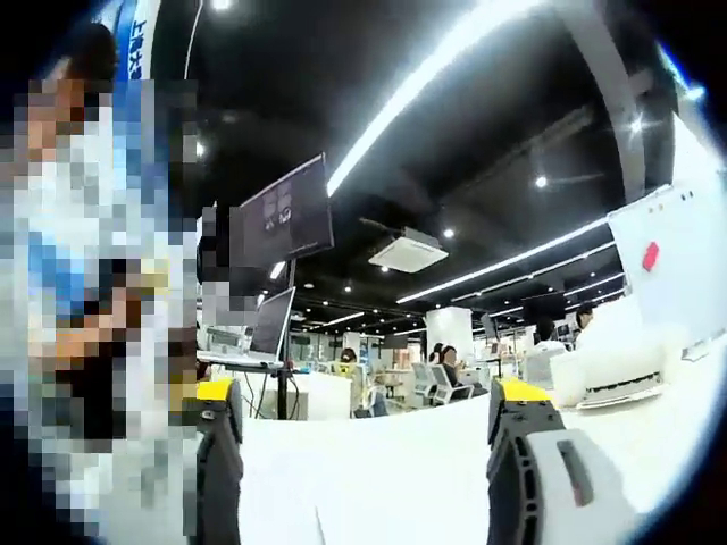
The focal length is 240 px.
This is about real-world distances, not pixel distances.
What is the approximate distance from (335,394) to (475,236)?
3.096 meters

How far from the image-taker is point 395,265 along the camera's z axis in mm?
3923

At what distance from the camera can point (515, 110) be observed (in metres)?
1.583

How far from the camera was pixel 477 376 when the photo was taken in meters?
2.831

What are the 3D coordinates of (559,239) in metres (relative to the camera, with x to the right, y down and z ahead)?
(3.246, -0.618, 2.979)

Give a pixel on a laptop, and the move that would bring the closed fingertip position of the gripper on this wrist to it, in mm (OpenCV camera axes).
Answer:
(270, 324), offset (-342, 114, 655)

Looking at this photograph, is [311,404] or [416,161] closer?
[311,404]

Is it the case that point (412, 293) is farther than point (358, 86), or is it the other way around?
point (412, 293)

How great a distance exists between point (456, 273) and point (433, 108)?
346.8 cm

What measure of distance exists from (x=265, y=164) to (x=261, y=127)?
50.3cm

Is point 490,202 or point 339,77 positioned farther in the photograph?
point 490,202

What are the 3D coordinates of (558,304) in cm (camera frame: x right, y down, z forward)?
(236.5, 35.4, 220.3)

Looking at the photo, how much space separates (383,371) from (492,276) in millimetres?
3134

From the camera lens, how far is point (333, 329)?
5.548 m

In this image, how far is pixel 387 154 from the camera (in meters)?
2.313

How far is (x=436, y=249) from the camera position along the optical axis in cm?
340.7

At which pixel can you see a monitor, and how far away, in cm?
[284,210], 83.8 cm

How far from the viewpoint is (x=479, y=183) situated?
2552 millimetres

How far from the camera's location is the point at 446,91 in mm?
1578
